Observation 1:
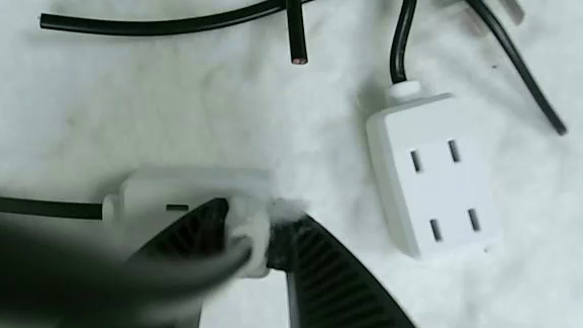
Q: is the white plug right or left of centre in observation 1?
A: right
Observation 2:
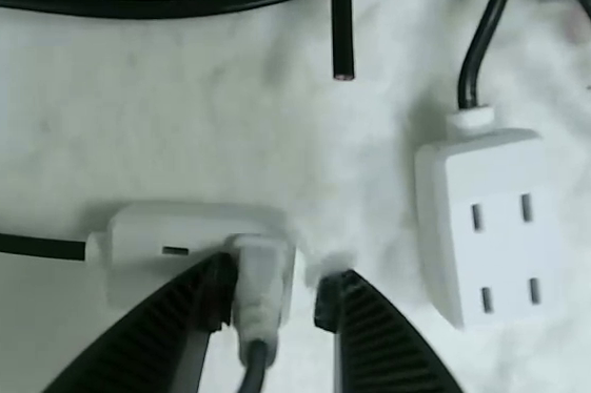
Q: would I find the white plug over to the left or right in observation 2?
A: right
